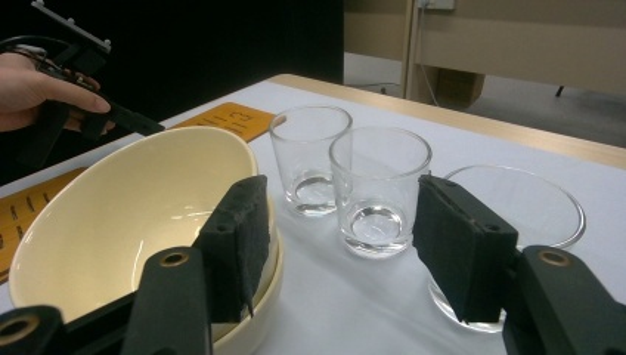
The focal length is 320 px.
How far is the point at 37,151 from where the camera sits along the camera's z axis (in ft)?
1.115

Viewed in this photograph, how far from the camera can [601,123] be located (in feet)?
5.543

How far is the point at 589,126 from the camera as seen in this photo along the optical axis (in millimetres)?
1682

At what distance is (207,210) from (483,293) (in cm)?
18.7

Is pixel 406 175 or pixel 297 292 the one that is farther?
pixel 297 292

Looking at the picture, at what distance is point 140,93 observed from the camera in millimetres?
947

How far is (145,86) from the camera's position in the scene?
3.122 feet

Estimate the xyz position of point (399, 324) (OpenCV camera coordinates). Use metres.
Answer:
(0.057, 0.098, 0.213)

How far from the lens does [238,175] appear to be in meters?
0.201

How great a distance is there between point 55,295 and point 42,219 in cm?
4.0

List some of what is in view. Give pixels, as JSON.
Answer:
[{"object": "glass", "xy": [532, 207]}]

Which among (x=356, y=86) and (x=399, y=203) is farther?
(x=356, y=86)

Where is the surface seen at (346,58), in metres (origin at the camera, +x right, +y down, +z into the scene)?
(0.310, -1.121, 3.008)

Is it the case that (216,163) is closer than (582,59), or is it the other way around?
(216,163)

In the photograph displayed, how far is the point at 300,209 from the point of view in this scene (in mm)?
303

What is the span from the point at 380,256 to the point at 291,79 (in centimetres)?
52.9

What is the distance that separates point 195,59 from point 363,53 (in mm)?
1141

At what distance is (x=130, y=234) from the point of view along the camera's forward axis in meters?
0.204
